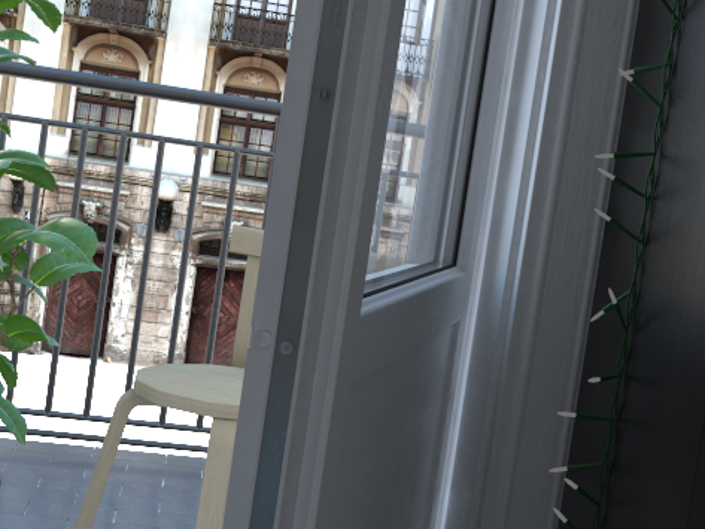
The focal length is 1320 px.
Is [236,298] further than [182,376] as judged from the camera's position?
Yes

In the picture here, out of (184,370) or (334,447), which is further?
(184,370)

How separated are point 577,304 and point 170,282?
22.5 m

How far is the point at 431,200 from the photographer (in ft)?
4.15

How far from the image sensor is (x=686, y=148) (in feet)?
3.74

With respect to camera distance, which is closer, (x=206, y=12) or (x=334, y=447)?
(x=334, y=447)

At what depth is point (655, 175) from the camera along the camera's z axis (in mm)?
1215

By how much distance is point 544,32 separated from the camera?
1.37 metres

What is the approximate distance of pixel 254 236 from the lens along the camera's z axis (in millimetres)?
2758

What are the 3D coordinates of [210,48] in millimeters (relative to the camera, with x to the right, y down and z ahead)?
(-2460, -3786, 23365)

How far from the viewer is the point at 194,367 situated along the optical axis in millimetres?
2660

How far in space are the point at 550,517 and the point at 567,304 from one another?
0.75 ft

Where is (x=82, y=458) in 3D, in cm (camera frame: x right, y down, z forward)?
(-70, 50, 353)

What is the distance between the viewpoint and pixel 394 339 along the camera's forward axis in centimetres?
112

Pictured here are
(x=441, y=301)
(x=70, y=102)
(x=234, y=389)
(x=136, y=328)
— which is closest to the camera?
(x=441, y=301)

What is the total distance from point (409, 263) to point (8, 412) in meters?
1.43

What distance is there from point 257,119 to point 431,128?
2275cm

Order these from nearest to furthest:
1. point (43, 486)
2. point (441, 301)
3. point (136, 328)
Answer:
1. point (441, 301)
2. point (43, 486)
3. point (136, 328)

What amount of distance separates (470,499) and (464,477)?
0.05 meters

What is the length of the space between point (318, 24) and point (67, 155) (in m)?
23.0

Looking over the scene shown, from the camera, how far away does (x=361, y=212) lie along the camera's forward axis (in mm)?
927

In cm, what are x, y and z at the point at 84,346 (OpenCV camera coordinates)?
(-468, 143, 2377)

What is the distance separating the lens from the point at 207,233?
2361 centimetres
